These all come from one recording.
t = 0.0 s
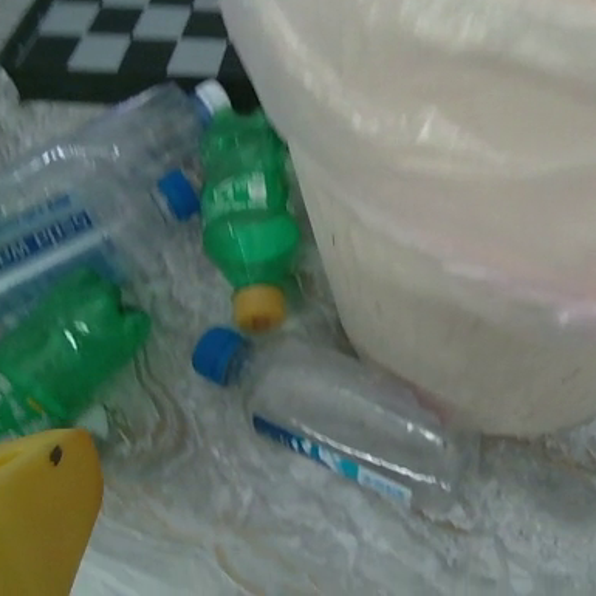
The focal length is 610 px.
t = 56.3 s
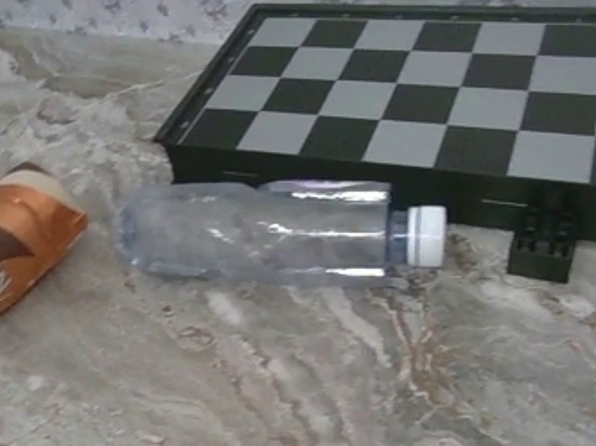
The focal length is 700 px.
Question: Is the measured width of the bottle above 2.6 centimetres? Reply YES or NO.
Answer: YES

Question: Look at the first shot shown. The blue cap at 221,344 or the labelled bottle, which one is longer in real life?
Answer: labelled bottle

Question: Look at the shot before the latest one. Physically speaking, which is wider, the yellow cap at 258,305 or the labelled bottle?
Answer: labelled bottle

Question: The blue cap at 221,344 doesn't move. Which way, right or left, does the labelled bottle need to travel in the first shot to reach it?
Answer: left

